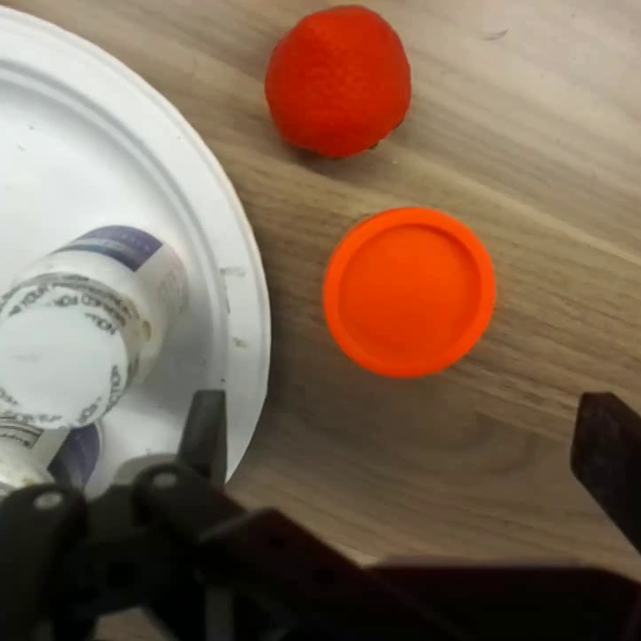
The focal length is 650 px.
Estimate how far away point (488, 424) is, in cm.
26.6
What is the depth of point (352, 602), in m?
0.08
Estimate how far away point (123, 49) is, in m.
0.23
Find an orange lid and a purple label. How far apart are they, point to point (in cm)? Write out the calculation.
Orange lid: pixel (409, 274), depth ≈ 19.6 cm
Purple label: pixel (117, 241), depth ≈ 20.8 cm
Gap in the image plane ≈ 9.2 cm
Depth gap = 20.8 - 19.6 = 1.2 cm
Distance = √(gap in the image plane² + depth gap²) = √(9.2² + 1.2²) = 9.3 cm
